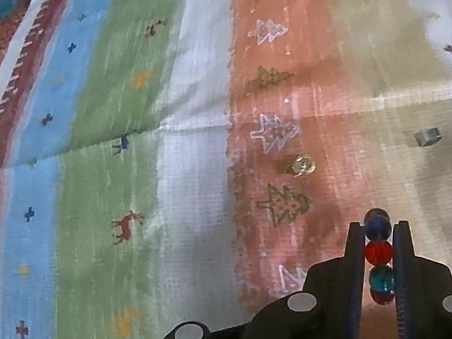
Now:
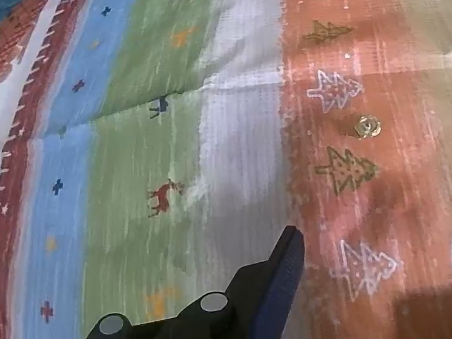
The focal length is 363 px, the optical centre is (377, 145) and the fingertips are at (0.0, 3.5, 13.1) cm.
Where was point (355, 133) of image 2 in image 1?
[292, 171]
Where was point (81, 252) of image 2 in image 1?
[53, 276]
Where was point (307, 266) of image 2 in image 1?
[250, 287]
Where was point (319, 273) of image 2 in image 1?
[260, 293]
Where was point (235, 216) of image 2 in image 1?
[189, 245]
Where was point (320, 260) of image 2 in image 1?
[261, 283]
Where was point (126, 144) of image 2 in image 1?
[91, 179]
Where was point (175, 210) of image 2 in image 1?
[137, 239]
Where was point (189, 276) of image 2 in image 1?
[151, 299]
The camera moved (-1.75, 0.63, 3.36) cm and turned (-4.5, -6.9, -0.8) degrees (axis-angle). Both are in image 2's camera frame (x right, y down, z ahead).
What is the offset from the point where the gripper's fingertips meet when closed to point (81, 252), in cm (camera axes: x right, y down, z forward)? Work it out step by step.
Same point in image 1: (53, 276)
Lens distortion: too large to triangulate
Depth by eye ≈ 20.7 cm
Right of the camera ≈ -23.4 cm
Down from the camera ≈ 8.4 cm
Offset = (right, down, depth) - fingertips = (-23.4, 8.4, 20.7) - (0.0, 3.5, 13.1) = (-23.4, 4.9, 7.6) cm
Is that point where the fingertips would close? no
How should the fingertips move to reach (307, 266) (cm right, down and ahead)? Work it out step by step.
Same point in image 1: (250, 287)
Lens distortion: too large to triangulate
Depth by eye ≈ 20.9 cm
Right of the camera ≈ -4.3 cm
Down from the camera ≈ 7.3 cm
Offset = (right, down, depth) - fingertips = (-4.3, 7.3, 20.9) - (0.0, 3.5, 13.1) = (-4.3, 3.8, 7.8) cm
Is that point where the fingertips would close? no
